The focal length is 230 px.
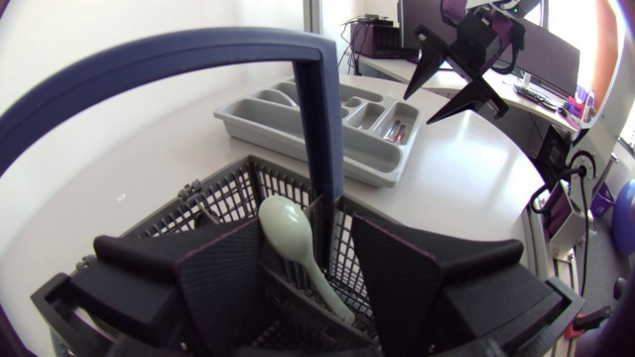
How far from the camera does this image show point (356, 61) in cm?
121.4

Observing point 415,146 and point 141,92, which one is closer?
point 415,146

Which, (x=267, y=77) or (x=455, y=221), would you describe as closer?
(x=455, y=221)

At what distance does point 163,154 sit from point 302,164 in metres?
0.30

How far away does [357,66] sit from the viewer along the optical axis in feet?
4.09

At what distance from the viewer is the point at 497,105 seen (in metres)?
0.19

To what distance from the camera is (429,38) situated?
0.744ft

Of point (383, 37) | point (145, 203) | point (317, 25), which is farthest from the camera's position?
point (383, 37)

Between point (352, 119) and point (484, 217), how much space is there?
0.916 ft

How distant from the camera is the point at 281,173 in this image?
176 millimetres

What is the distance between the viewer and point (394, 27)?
1024 millimetres

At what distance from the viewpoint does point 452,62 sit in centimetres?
22.3

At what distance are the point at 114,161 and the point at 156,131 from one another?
148 millimetres

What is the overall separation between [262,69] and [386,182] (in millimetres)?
829

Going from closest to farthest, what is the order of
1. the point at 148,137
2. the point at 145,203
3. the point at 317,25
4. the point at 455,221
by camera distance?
the point at 455,221 → the point at 145,203 → the point at 148,137 → the point at 317,25

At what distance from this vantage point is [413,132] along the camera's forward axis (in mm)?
366

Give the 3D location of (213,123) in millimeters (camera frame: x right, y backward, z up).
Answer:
(-231, -511, 94)

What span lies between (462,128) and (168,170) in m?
0.65

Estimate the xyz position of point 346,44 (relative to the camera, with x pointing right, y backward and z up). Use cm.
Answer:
(25.8, -134.9, 78.9)

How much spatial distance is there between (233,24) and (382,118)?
0.67 meters

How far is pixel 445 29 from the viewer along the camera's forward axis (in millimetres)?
901

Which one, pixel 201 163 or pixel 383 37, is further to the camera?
pixel 383 37

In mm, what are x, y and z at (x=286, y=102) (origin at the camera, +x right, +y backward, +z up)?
(-49, -489, 132)
